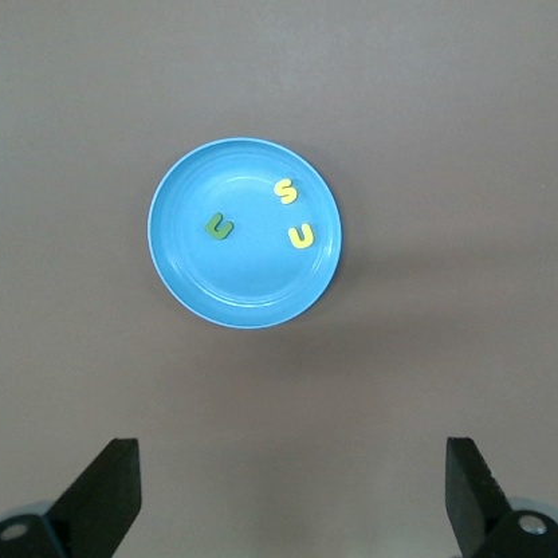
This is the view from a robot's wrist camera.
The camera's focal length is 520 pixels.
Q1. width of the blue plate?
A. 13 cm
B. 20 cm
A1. B

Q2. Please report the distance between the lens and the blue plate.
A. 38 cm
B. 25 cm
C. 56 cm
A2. C

